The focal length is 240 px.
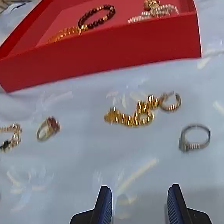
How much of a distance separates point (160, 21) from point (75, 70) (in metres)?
0.103

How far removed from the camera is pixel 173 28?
0.645 feet

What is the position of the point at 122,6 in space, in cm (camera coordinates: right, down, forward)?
(1.3, -16.8, 35.7)

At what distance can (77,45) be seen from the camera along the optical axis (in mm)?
226

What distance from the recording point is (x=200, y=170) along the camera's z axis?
139 mm

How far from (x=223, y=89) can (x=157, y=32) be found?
7.5 cm

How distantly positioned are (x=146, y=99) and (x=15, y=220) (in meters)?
0.143

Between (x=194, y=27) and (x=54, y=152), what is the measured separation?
0.522 ft

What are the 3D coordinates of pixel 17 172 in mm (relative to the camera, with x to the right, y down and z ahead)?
(-82, 50, 191)

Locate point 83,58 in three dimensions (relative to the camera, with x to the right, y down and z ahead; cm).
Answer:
(-2.9, -5.4, 23.7)

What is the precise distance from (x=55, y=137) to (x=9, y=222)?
0.082 meters

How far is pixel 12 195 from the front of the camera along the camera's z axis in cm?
17.5

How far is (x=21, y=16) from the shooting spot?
1.644ft

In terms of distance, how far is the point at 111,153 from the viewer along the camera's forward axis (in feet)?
0.565

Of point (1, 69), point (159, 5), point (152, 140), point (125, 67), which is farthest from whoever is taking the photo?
point (159, 5)

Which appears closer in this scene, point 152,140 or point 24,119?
point 152,140

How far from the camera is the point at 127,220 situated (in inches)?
5.20

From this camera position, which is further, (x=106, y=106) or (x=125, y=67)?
(x=125, y=67)

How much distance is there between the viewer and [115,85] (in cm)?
22.6

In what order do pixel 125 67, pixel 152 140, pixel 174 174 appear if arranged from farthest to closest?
pixel 125 67, pixel 152 140, pixel 174 174

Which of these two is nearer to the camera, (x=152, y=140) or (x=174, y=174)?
(x=174, y=174)

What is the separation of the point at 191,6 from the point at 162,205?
0.611 ft

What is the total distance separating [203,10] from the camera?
27.7cm
